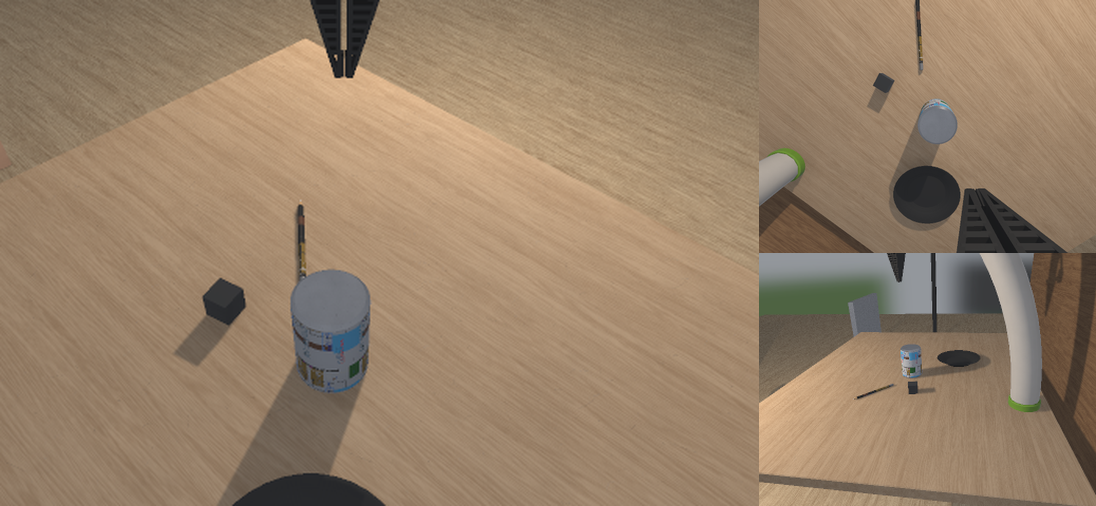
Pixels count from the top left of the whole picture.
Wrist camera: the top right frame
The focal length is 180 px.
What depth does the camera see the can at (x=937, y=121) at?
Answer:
about 327 millimeters
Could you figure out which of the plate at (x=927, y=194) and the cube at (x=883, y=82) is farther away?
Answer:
the plate
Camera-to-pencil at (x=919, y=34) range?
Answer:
about 381 millimeters
